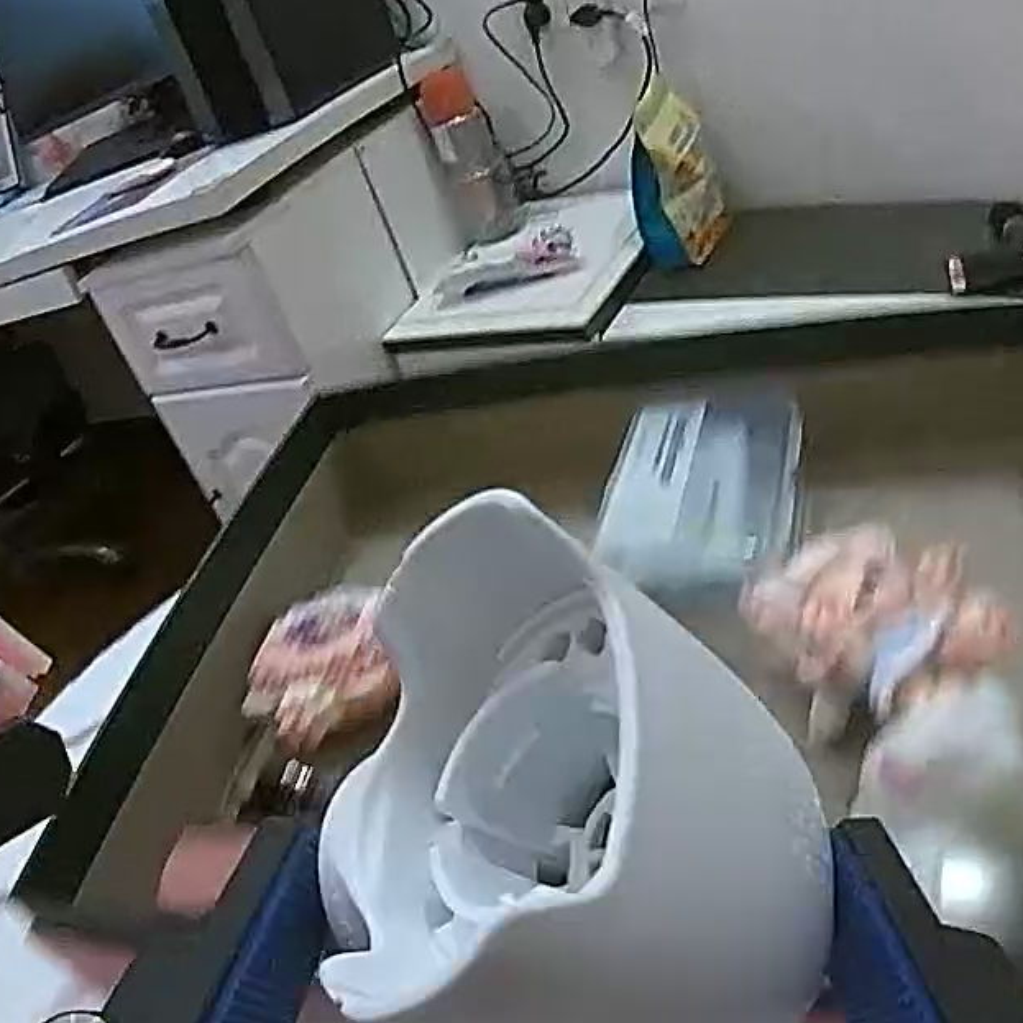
If I'm facing the camera, should I look to my left or right of the doll to find the blue-grey packet at (708,473)? -> Right
If you're looking at the doll in the image and want to look at the blue-grey packet at (708,473) next, which way do you shift your gaze, right or left? -> Left
